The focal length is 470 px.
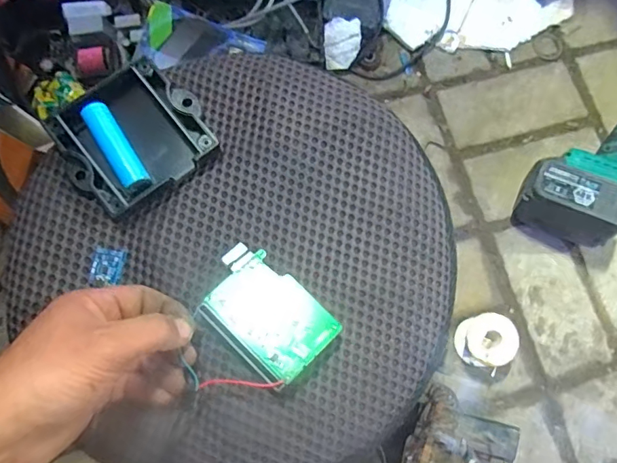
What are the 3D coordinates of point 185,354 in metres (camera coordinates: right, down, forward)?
(-0.077, 0.079, 0.302)

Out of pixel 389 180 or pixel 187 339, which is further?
pixel 389 180

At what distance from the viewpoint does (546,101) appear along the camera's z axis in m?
0.607

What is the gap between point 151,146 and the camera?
357 mm

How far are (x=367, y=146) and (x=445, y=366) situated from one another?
29.8 centimetres

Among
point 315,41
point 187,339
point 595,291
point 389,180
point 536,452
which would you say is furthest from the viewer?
point 315,41

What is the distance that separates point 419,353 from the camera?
0.314 meters

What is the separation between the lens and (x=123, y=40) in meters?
0.586

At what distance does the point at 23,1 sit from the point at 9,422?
1.842 feet

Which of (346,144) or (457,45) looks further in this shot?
(457,45)

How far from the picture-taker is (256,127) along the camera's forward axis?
35.8 cm

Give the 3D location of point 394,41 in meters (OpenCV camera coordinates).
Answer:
(0.116, -0.254, 0.635)

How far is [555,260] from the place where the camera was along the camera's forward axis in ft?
1.812

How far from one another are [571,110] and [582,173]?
145 mm

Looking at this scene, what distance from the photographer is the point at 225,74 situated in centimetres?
37.1

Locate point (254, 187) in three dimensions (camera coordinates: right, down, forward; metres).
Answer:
(-0.038, -0.031, 0.349)

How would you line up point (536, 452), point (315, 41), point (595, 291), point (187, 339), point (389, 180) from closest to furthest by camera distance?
point (187, 339), point (389, 180), point (536, 452), point (595, 291), point (315, 41)

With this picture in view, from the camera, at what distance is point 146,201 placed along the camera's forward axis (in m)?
0.346

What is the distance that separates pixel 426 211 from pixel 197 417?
0.211m

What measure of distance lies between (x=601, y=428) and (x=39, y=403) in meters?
0.544

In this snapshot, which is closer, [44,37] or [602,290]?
[602,290]

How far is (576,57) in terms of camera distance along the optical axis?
626 millimetres

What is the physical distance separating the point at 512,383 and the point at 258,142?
39.1 centimetres
